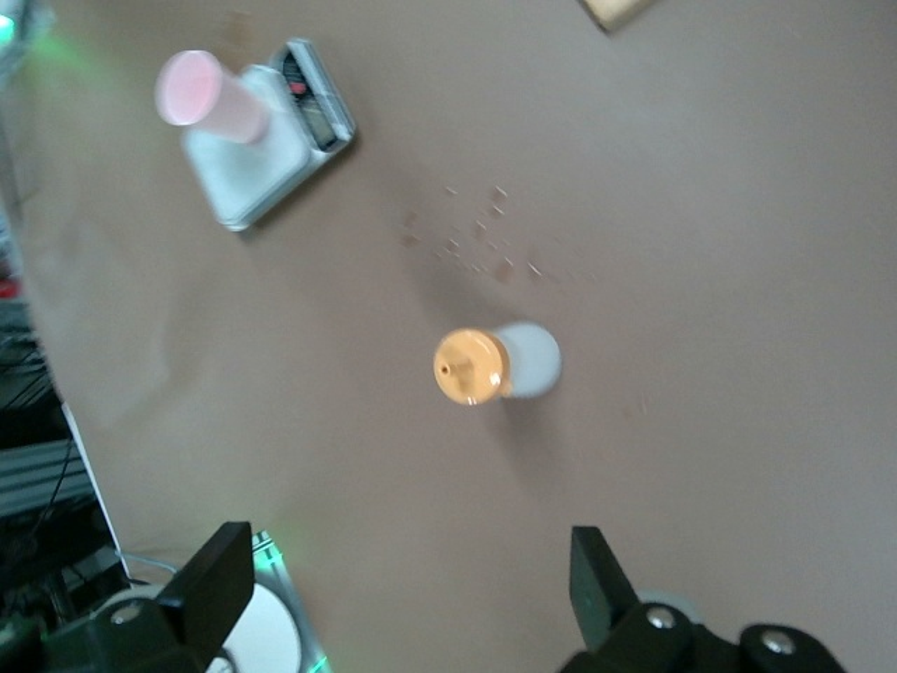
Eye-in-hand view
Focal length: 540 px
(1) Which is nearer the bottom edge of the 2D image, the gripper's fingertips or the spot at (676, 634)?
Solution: the spot at (676, 634)
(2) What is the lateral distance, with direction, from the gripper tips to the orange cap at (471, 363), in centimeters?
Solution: 2.7 cm right
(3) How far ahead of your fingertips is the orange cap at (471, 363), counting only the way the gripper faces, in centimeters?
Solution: 22.4 cm
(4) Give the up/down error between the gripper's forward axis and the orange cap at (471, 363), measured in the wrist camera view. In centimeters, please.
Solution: 1.6 cm up
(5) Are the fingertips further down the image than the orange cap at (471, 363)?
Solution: yes
